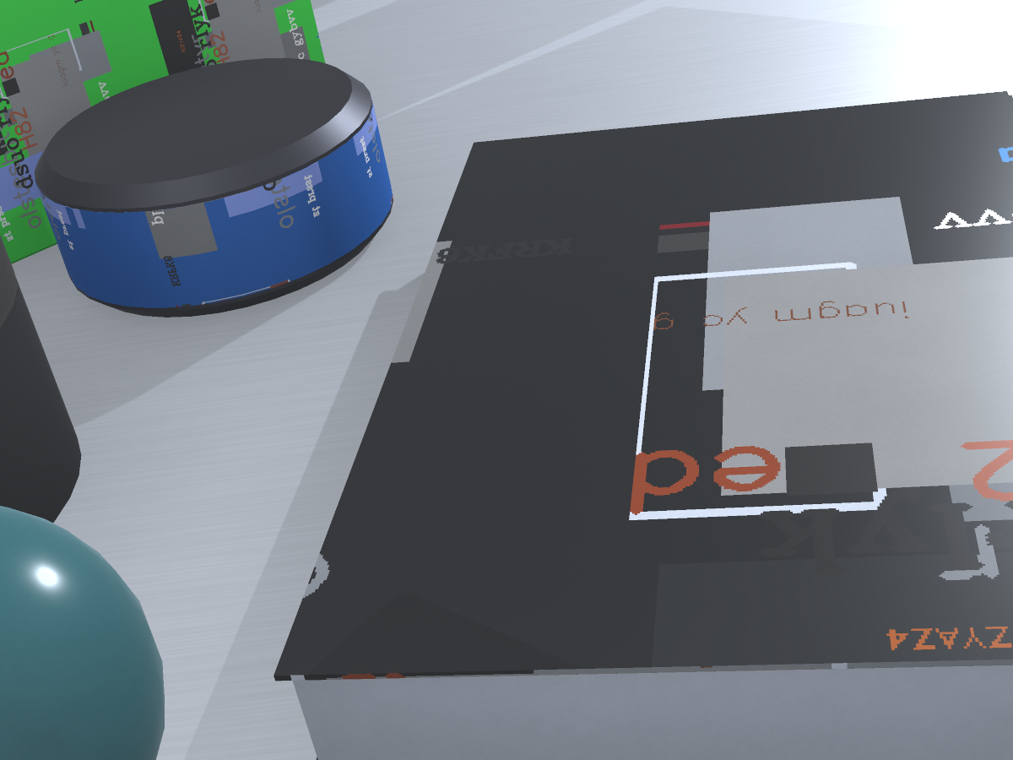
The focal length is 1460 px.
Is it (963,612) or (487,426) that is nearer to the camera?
(963,612)

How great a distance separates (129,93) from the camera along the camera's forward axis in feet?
1.267

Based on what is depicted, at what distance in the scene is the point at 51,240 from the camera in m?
0.396

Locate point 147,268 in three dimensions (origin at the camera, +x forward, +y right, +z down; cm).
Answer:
(33.8, -8.3, -2.6)

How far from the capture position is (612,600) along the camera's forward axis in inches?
8.07

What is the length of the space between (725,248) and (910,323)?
4.6 centimetres

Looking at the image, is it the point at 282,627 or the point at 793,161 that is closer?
the point at 282,627

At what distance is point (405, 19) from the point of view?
51.6 centimetres

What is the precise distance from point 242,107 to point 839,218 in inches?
6.08

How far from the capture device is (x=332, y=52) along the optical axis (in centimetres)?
49.8

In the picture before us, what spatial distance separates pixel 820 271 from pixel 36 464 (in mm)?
153

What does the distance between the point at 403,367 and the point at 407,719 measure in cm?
7.9

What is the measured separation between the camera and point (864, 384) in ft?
0.787

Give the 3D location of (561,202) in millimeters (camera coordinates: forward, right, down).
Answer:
(317, 12, -39)

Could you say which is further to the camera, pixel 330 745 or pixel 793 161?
pixel 793 161

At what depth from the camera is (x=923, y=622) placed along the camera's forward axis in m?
0.191

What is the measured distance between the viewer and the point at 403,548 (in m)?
0.223

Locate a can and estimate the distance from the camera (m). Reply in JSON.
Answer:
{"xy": [216, 187], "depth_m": 0.329}
